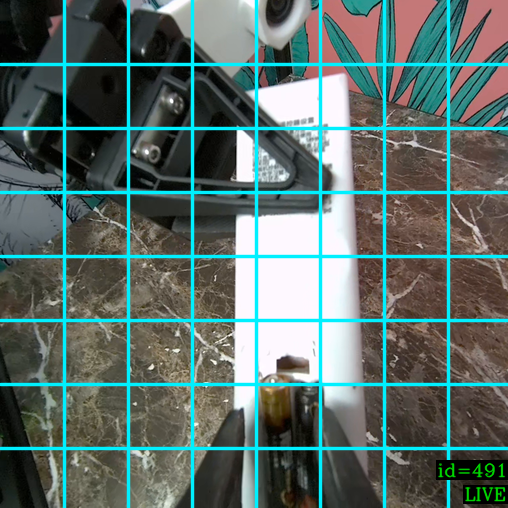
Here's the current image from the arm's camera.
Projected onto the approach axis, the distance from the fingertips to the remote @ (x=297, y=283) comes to 3.1 centimeters.
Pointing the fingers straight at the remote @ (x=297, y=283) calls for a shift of 0.9 centimeters to the right and 3.2 centimeters up.
